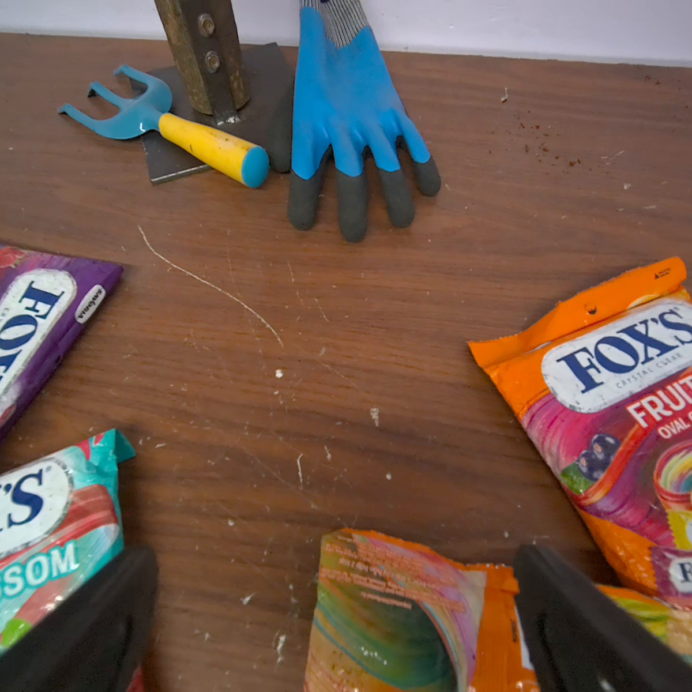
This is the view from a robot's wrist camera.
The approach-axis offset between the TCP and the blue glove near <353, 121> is 0.268 meters.
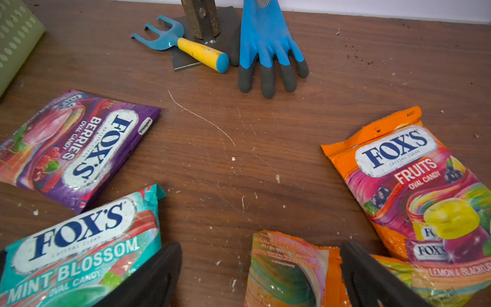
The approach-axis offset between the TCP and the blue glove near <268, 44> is 0.256 meters.
